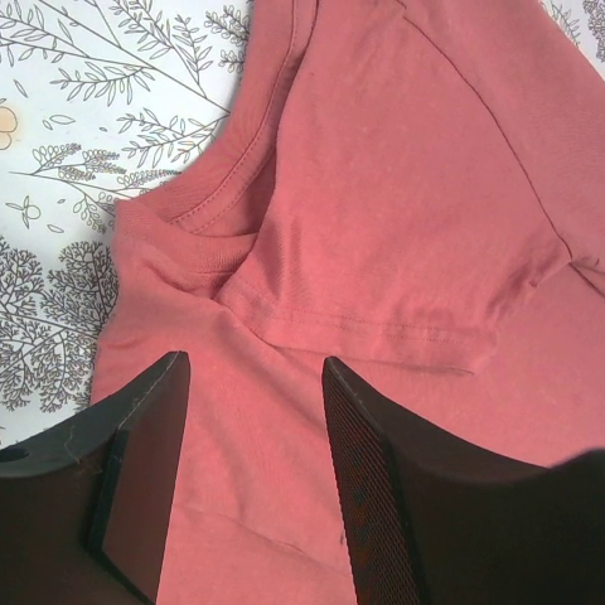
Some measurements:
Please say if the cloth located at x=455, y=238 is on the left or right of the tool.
Pretty sure it's right.
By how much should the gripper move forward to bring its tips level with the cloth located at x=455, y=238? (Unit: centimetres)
That'd be 12.8 centimetres.
